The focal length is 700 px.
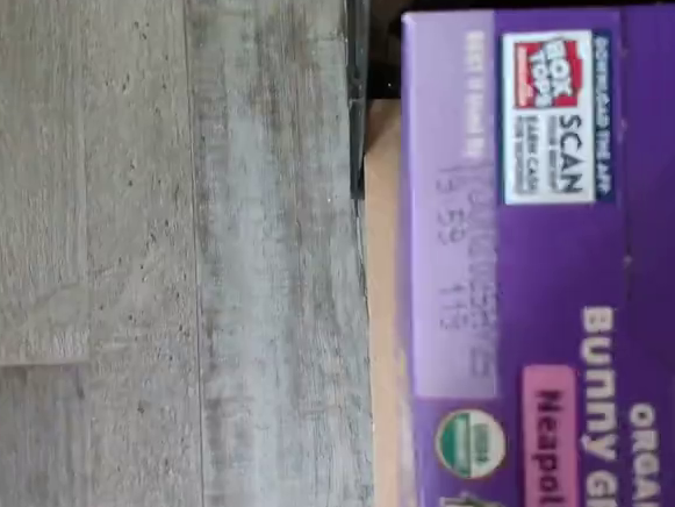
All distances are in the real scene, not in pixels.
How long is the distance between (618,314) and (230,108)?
0.31 meters

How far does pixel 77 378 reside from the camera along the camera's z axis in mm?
370

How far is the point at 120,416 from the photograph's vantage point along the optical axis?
0.37 m

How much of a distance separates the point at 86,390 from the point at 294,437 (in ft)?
0.37

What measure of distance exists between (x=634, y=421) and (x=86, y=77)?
356 millimetres

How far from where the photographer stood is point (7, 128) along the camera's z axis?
38.2 centimetres

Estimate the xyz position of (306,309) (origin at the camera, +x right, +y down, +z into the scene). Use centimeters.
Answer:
(-1.7, 3.0, 37.3)

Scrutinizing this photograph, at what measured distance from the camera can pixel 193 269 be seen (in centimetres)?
37.5

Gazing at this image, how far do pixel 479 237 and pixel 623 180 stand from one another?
0.02m

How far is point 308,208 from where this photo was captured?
1.240 ft

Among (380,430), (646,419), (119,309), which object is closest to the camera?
(646,419)

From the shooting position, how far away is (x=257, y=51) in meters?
0.39

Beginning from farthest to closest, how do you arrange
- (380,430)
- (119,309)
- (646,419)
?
(119,309) > (380,430) > (646,419)

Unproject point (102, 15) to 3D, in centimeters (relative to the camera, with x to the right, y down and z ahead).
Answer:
(-12.6, -12.7, 38.7)

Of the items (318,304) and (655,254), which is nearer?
(655,254)

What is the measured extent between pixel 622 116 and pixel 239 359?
11.63 inches

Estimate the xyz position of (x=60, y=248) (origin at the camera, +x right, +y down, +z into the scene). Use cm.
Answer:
(-14.6, -0.3, 37.6)

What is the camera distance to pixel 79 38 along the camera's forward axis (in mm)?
386

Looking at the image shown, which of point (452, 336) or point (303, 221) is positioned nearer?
point (452, 336)

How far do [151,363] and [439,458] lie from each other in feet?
0.96

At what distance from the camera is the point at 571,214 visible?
101 mm

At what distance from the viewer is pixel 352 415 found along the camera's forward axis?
14.50 inches
